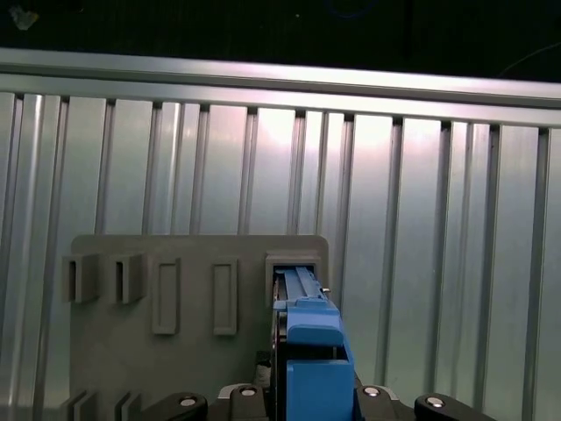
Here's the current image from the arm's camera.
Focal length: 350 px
Prompt: For the surface at (277, 30) and the stand near (176, 369), which is farther from the camera?
Response: the surface at (277, 30)

Prompt: distance from camera to the surface at (182, 23) (millimetres)?
Response: 1134 millimetres

Prompt: From the stand near (176, 369), how far is the surface at (277, 30) (millimetres)?
Response: 1110 millimetres

Prompt: Checking: how far is the surface at (483, 297) from my camera right now (millimetres)?
Response: 278 millimetres

Prompt: At what distance from the camera does the surface at (420, 151) appear (millimetres)?
Response: 282 millimetres

Prompt: How far away does the surface at (230, 96) sit from the point where this was shot (millimetres)?
Response: 284 millimetres

